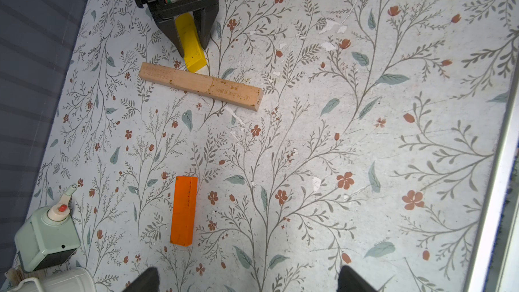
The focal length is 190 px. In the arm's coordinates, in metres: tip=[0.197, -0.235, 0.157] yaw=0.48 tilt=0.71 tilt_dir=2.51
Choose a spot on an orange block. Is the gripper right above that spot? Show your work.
Orange block: at (184, 214)
Going straight down, the gripper lands at: (289, 230)
Offset right in the picture: about -0.139 m
Offset up in the picture: about 0.015 m
Picture right, in the arm's axes = (cos(yaw), sin(yaw)) = (cos(0.48), sin(0.48)) = (0.887, 0.462)
Picture up, in the arm's axes = (-sin(yaw), cos(yaw)) = (-0.462, 0.887)
Move = offset right * picture right + offset up * picture up = -0.139 * (0.887, 0.462) + 0.015 * (-0.462, 0.887) = (-0.130, -0.051) m
Goal = tip + move = (0.197, -0.235) + (-0.130, -0.051) = (0.067, -0.286) m
Length of the move = sqrt((-0.130)^2 + (-0.051)^2) = 0.140 m
Lined up (within 0.02 m)? 0.140 >= 0.02, so no
